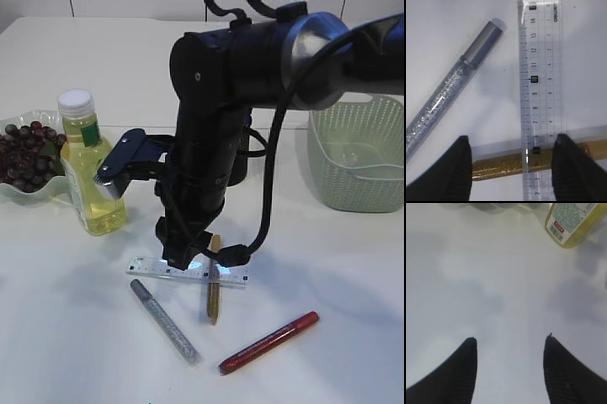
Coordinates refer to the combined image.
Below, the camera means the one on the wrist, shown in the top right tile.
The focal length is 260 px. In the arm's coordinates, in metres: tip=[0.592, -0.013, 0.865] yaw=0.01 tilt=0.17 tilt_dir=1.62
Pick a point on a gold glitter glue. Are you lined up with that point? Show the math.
Gold glitter glue: at (502, 167)
Where the gripper would land: (509, 98)
Gap right in the image ≈ -0.005 m
Gap up in the image ≈ -0.047 m
Image right, in the arm's axes = (cos(yaw), sin(yaw)) = (cos(0.01), sin(0.01)) = (1.000, 0.010)
Image up, in the arm's axes = (-sin(yaw), cos(yaw)) = (-0.010, 1.000)
Move = gap right · image right + gap up · image up = -0.005 · (1.000, 0.010) + (-0.047) · (-0.010, 1.000) = (-0.005, -0.047) m
Goal = tip + move = (0.592, -0.013) + (-0.005, -0.047) = (0.587, -0.060) m
Length of the move = √((-0.005)² + (-0.047)²) = 0.047 m
Lined up (within 0.02 m)? 0.047 ≥ 0.02, so no
